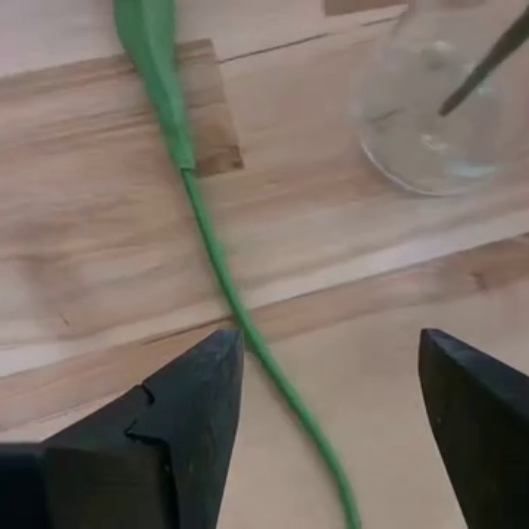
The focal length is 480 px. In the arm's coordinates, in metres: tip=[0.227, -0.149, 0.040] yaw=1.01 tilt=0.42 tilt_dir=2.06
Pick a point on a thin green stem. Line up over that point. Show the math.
Thin green stem: at (241, 315)
Where the gripper would land: (295, 328)
Gap right in the image ≈ -0.018 m
Gap up in the image ≈ 0.005 m
Image right, in the arm's axes = (cos(yaw), sin(yaw)) = (cos(1.01), sin(1.01)) = (0.532, 0.847)
Image up, in the arm's axes = (-sin(yaw), cos(yaw)) = (-0.847, 0.532)
Move = gap right × image right + gap up × image up = -0.018 × (0.532, 0.847) + 0.005 × (-0.847, 0.532) = (-0.014, -0.013) m
Target = tip + move = (0.227, -0.149) + (-0.014, -0.013) = (0.213, -0.162) m
Length of the move = √((-0.014)² + (-0.013)²) = 0.019 m
Already lined up (within 0.02 m)? 0.019 < 0.02, so yes
